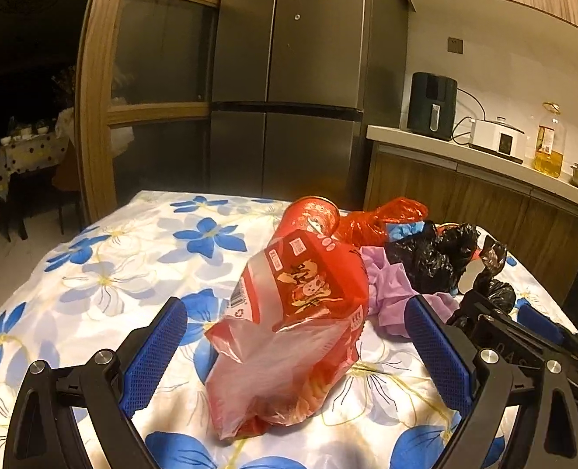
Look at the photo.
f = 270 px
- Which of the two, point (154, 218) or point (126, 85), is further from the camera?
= point (126, 85)
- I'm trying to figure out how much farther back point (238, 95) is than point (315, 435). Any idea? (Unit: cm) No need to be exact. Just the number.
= 87
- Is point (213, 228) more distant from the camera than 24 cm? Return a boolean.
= True
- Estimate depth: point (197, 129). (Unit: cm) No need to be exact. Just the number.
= 121
